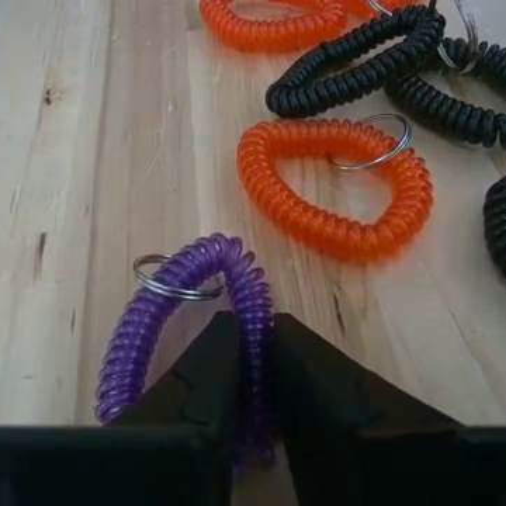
(1) To drag the orange keychain at 260,35 across to the purple spring keychain at 210,257, does it go up or down in the image?
Solution: down
(2) The orange-red spring keychain at 354,241 is the target. Which way does the orange keychain at 260,35 have to move in the image to reach it, right or left?
Solution: right
(3) Image-space vertical direction needed to move the orange-red spring keychain at 354,241 onto the orange keychain at 260,35: up or down?
Solution: up
(4) To bring the orange-red spring keychain at 354,241 to the purple spring keychain at 210,257, is the motion to the right or to the left in the image?
Solution: left
(5) Quick check: is the orange-red spring keychain at 354,241 more than 10 cm wide? Answer yes or no.
Solution: no
